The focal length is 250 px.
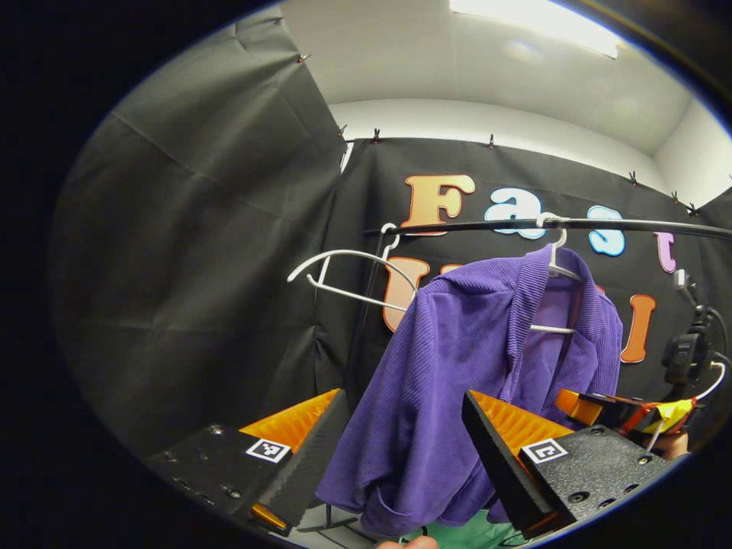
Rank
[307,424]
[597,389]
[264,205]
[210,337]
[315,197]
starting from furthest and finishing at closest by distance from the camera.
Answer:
1. [315,197]
2. [264,205]
3. [210,337]
4. [597,389]
5. [307,424]

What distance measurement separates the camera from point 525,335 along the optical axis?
0.21 meters

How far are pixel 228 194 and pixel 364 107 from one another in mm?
1547

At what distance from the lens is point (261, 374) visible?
1.975 feet

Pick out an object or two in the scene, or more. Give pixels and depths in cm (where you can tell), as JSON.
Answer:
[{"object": "bare white hanger", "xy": [348, 271]}, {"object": "black rail", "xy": [608, 225], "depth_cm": 19.1}]

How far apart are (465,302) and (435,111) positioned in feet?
5.43

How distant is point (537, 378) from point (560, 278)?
0.505 ft

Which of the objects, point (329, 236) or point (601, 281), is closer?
point (601, 281)

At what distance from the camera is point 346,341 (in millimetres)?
816

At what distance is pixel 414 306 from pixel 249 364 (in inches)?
21.56

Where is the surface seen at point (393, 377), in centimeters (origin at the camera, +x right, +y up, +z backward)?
(2.3, -11.6, -22.2)

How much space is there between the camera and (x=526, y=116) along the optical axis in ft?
3.31

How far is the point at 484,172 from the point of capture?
0.75m

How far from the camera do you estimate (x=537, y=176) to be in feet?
2.19

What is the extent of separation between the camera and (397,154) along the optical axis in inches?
34.70

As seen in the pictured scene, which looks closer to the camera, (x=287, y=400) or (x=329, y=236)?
(x=287, y=400)

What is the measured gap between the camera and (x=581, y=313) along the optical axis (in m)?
0.21

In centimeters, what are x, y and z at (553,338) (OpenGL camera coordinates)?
(23.6, -9.4, -23.4)
